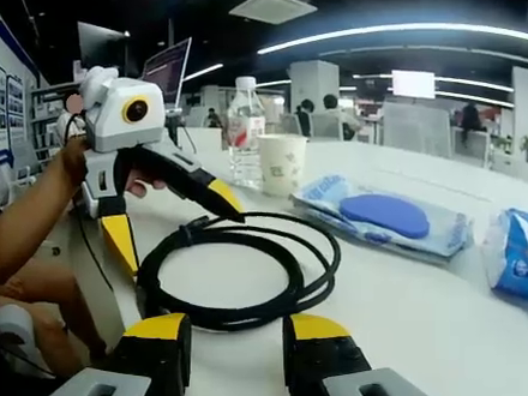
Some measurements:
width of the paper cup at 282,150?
around 6.1 centimetres
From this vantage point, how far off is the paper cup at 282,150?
around 32.9 centimetres
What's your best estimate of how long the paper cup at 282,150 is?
around 8.6 centimetres
